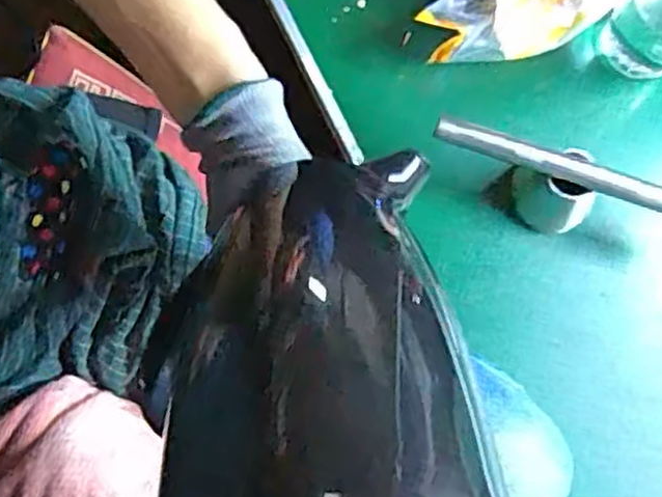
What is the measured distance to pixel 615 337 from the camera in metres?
0.595

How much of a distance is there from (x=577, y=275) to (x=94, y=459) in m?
0.375

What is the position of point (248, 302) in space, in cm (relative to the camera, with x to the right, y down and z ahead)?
(-4.5, 2.8, 40.8)

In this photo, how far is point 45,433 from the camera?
485 mm

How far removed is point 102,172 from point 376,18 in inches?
10.84

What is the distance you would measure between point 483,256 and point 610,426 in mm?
150

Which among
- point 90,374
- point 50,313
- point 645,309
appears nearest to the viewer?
point 50,313

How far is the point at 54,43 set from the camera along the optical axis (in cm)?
64.6

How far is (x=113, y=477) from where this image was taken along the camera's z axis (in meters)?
0.487

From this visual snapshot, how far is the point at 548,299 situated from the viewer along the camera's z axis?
1.963ft

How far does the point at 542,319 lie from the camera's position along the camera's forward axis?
0.594 metres

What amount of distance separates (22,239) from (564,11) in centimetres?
43.7

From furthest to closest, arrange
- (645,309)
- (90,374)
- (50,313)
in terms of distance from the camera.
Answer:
(645,309), (90,374), (50,313)

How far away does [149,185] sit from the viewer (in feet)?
1.704

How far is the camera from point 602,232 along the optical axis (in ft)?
1.995

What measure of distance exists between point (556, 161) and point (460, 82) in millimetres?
114

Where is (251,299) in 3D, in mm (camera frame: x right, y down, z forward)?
(-43, 26, 406)

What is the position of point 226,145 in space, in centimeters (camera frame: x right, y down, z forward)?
(-5.6, -5.4, 39.9)

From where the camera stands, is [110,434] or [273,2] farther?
[273,2]

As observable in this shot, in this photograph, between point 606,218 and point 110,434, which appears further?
point 606,218

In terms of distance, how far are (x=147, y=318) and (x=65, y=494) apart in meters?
0.120

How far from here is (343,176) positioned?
0.372 meters
